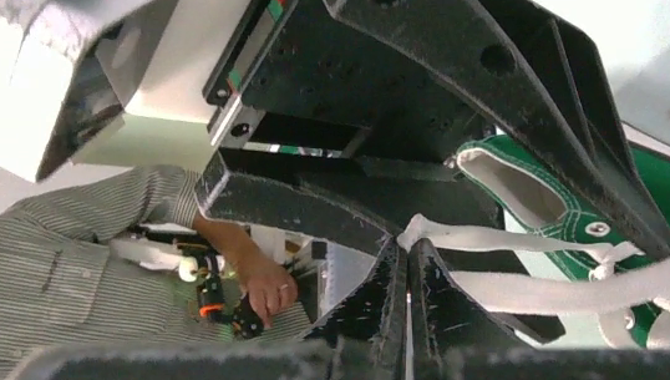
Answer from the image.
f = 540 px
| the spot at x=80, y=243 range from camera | 1083 mm |
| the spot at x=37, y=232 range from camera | 1072 mm |
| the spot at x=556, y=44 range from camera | 154 mm |
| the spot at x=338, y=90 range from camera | 156 mm |
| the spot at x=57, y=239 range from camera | 1073 mm |
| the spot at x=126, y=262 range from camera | 1085 mm |
